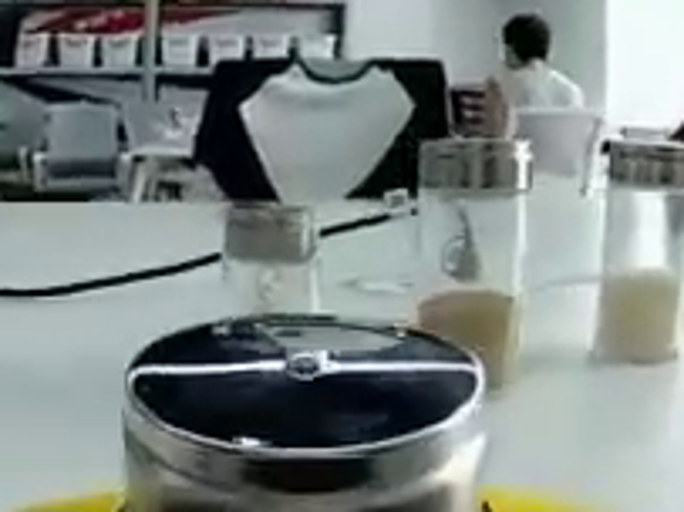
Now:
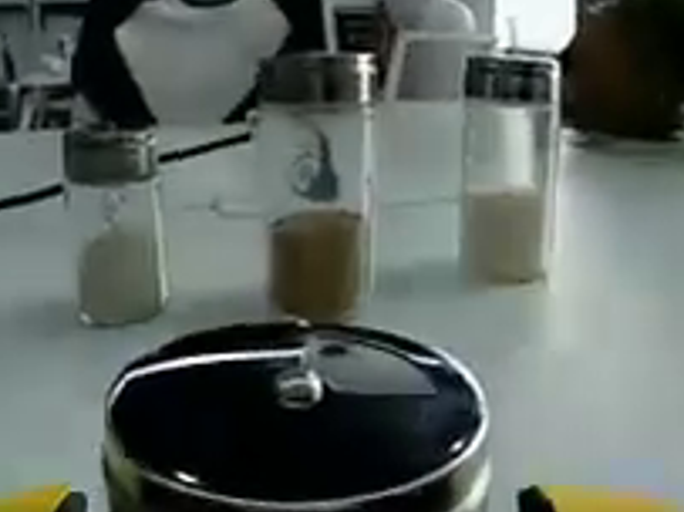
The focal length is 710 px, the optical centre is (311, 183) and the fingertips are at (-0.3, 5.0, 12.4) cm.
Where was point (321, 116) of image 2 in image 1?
[475, 200]
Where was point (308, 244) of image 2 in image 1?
[455, 323]
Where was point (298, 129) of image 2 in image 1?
[450, 213]
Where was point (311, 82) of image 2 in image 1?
[471, 168]
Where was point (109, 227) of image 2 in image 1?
[262, 305]
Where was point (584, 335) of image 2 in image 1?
out of view
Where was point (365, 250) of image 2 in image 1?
[515, 331]
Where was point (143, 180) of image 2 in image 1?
[302, 260]
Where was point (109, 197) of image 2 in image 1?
[264, 275]
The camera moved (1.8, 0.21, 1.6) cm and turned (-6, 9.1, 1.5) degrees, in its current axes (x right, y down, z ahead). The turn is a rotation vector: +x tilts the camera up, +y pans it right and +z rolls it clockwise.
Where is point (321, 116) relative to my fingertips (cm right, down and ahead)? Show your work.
Match in image 1: (475, 200)
Lens distortion: too large to triangulate
Depth by eye ≈ 30.6 cm
Right of the camera = (x - centre x) × depth / focal length = (321 - 311) × 30.6 / 710 = 0.4 cm
Down from the camera = (y - centre y) × depth / focal length = (116 - 183) × 30.6 / 710 = -2.9 cm
Offset = (right, down, depth) - fingertips = (0.4, -2.9, 30.6) - (-0.3, 5.0, 12.4) = (0.7, -7.9, 18.2) cm
Would closing now pinch that exact spot? no
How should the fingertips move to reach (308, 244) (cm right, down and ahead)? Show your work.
Match in image 1: (455, 323)
Lens distortion: too large to triangulate
Depth by eye ≈ 31.5 cm
Right of the camera = (x - centre x) × depth / focal length = (308 - 311) × 31.5 / 710 = -0.1 cm
Down from the camera = (y - centre y) × depth / focal length = (244 - 183) × 31.5 / 710 = 2.7 cm
Offset = (right, down, depth) - fingertips = (-0.1, 2.7, 31.5) - (-0.3, 5.0, 12.4) = (0.2, -2.3, 19.1) cm
Would closing now pinch that exact spot? no
